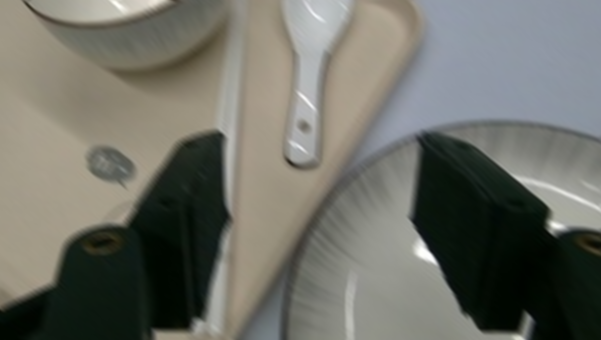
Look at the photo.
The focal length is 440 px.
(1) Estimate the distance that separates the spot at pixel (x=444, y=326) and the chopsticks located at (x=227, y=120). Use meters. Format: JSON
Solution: {"answer_m": 0.149}
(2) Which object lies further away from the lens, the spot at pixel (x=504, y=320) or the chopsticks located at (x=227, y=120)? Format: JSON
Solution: {"answer": "chopsticks located at (x=227, y=120)"}
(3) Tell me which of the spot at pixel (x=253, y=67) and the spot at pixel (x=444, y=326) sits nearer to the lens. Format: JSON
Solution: {"answer": "spot at pixel (x=444, y=326)"}
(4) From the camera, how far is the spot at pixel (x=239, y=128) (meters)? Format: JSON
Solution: {"answer_m": 0.243}
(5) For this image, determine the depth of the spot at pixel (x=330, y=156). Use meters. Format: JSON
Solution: {"answer_m": 0.231}
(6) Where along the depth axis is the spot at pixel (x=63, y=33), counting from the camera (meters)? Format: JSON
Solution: {"answer_m": 0.208}
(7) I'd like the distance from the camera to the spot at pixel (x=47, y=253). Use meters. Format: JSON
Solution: {"answer_m": 0.218}
